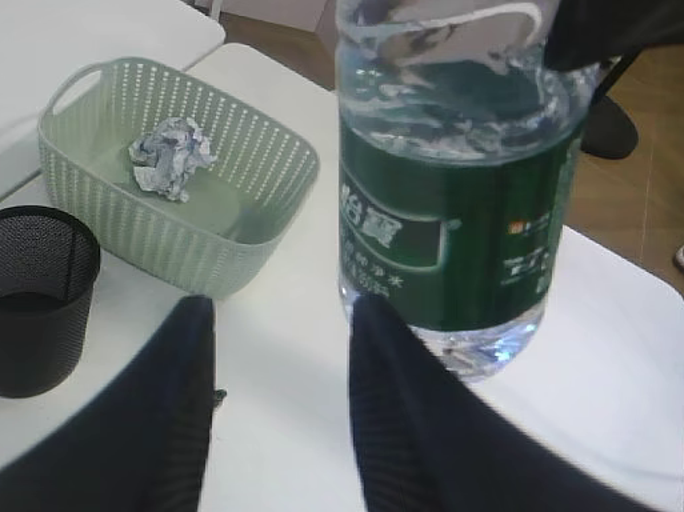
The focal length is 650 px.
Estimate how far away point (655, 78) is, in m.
3.350
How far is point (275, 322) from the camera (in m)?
0.543
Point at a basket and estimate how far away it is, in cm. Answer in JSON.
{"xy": [207, 244], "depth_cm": 47.4}
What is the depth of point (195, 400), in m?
0.098
